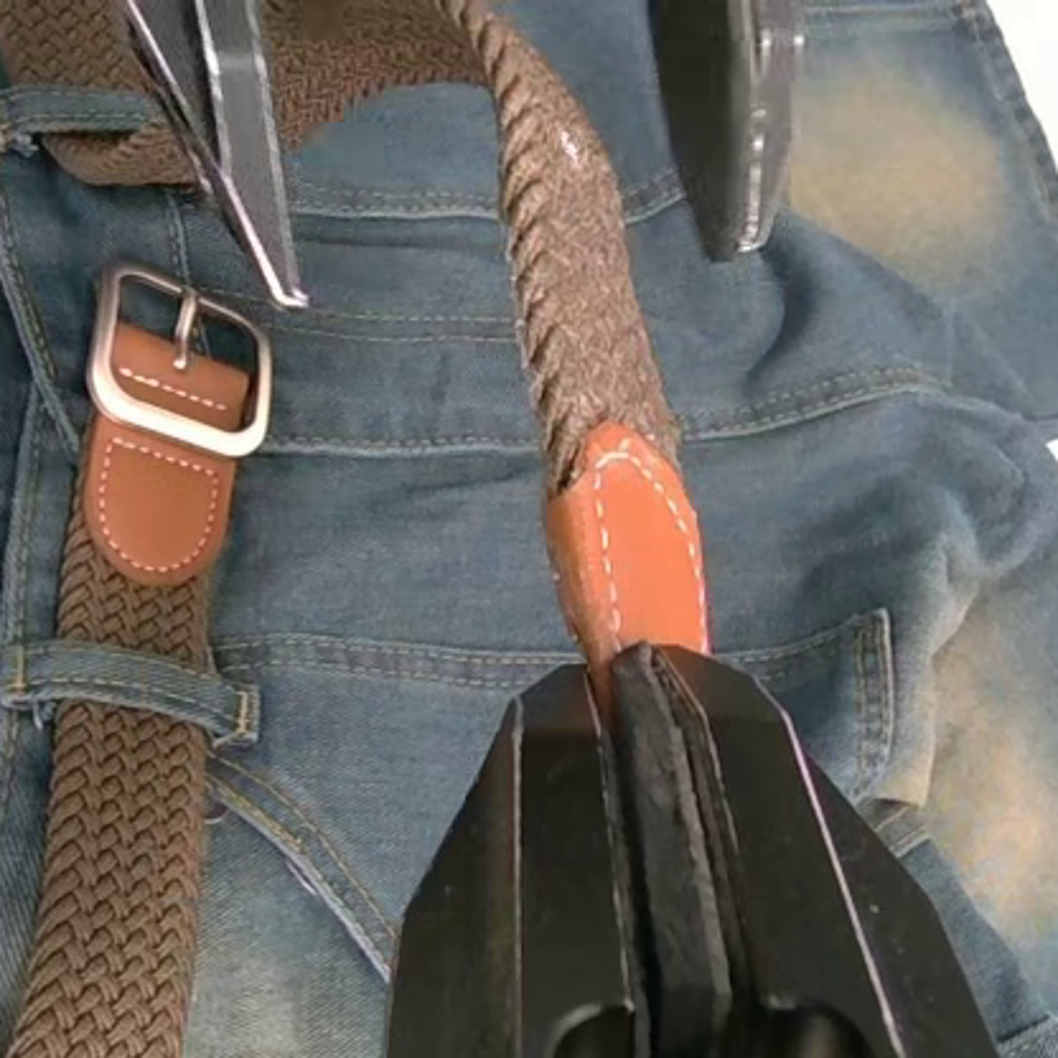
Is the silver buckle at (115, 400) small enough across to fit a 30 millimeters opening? no
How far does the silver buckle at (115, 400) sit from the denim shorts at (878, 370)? roughly 238 millimeters
